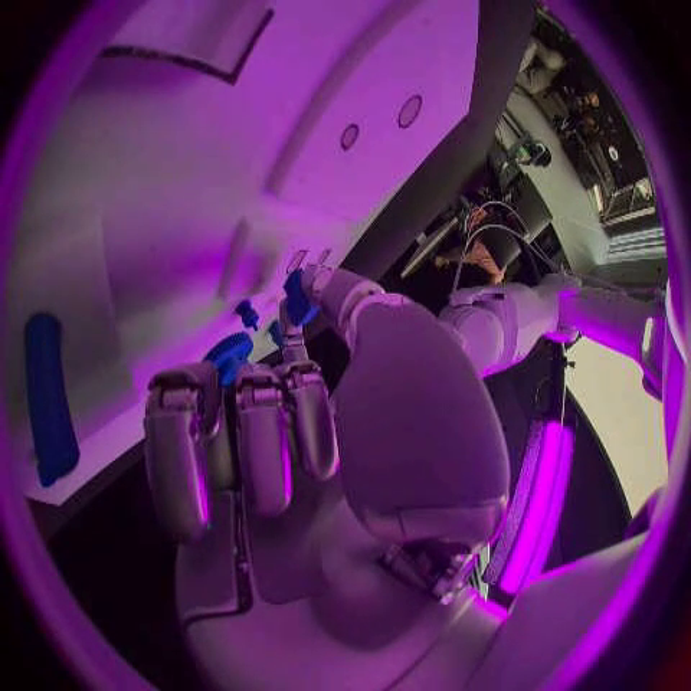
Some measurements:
Is the spot at pixel x=196, y=347 at less than 0.06 metres from the camera? Write 1 for yes and 0 for no. -> 0
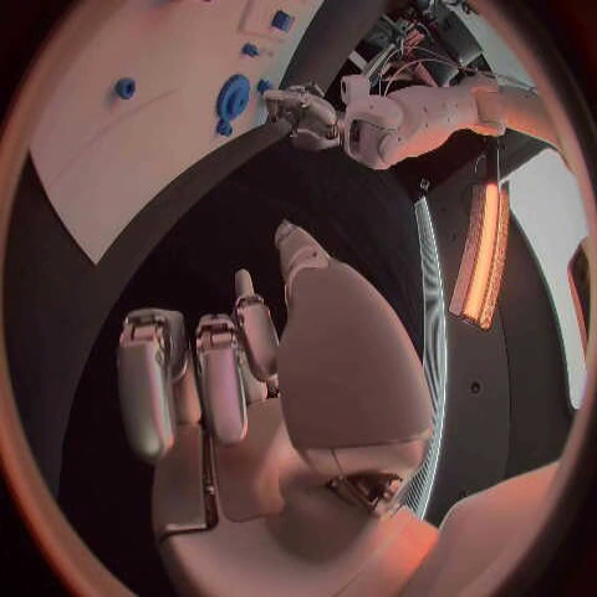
Is the spot at pixel x=154, y=188 at less than 0.12 metres from the camera? Write 1 for yes and 0 for no. -> 0
